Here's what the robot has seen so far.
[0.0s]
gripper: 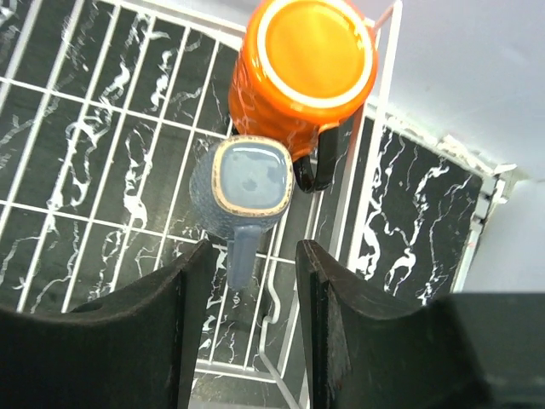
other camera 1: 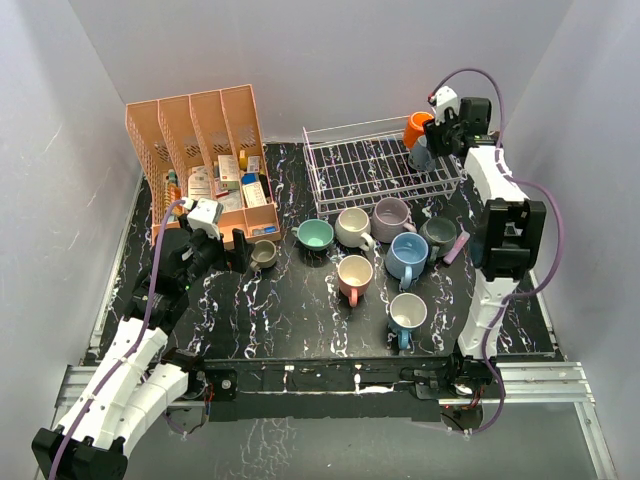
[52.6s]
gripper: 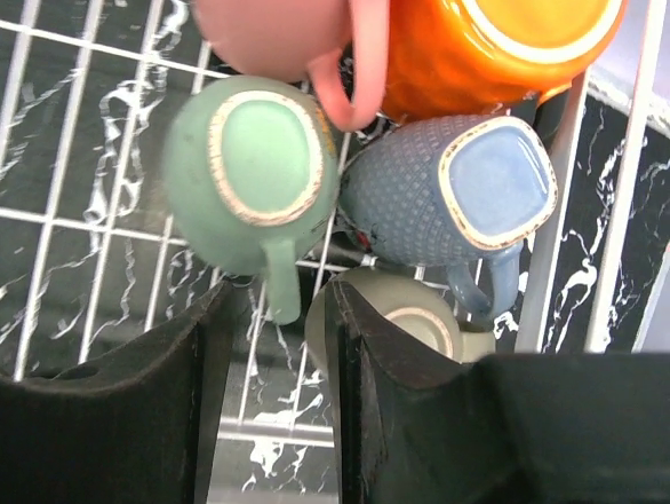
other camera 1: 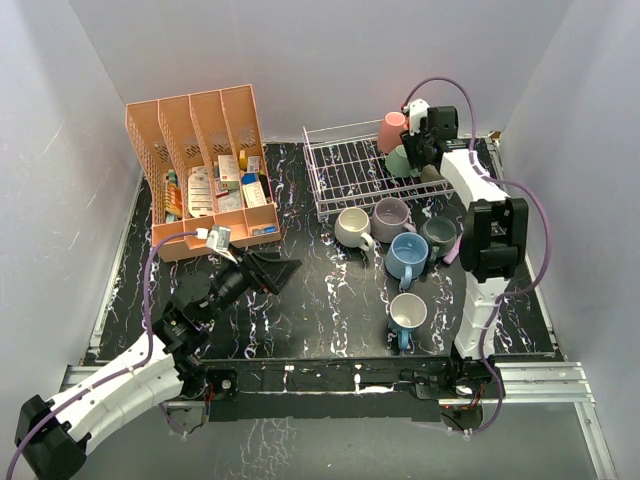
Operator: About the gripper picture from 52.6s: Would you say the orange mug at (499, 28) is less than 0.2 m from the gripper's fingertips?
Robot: Yes.
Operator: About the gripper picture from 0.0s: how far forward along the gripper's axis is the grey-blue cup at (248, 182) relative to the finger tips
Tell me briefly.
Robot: Roughly 0.04 m ahead of the tips.
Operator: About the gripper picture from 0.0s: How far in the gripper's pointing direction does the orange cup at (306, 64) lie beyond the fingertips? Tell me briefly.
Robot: Around 0.10 m to go.
